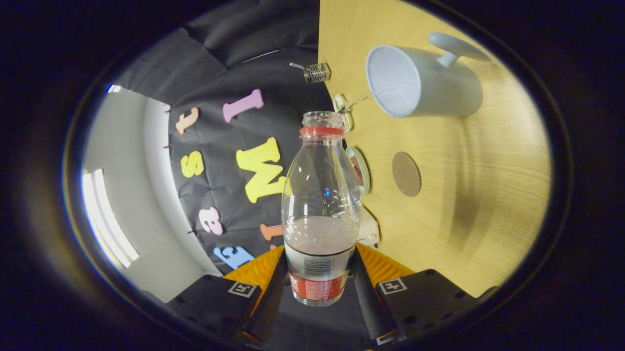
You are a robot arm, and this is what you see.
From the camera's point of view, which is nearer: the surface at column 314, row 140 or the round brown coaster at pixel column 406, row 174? surface at column 314, row 140
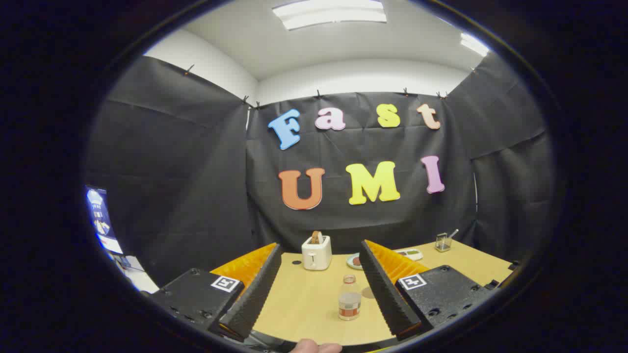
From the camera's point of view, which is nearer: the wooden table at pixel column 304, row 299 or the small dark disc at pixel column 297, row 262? wooden table
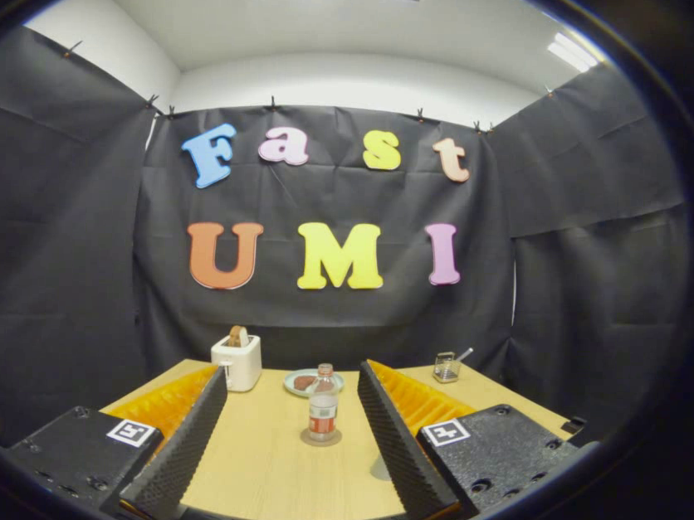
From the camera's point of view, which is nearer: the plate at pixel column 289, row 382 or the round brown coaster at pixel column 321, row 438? round brown coaster
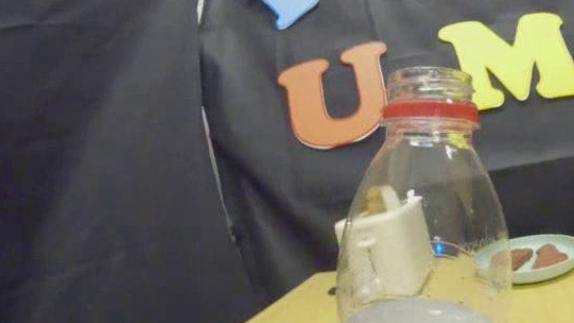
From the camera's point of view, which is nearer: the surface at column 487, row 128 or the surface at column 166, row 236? surface at column 487, row 128
